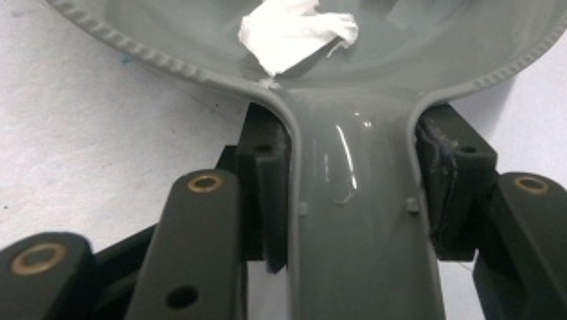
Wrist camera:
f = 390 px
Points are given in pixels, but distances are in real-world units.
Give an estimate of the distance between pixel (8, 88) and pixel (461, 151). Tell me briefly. roughly 0.115 m
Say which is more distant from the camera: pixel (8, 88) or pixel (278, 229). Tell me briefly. Pixel (8, 88) is farther.
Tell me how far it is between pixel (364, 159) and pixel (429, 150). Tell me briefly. The distance is about 0.015 m.
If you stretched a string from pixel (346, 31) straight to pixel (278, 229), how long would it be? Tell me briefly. It's about 0.062 m.
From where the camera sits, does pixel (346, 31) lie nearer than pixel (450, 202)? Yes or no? No.
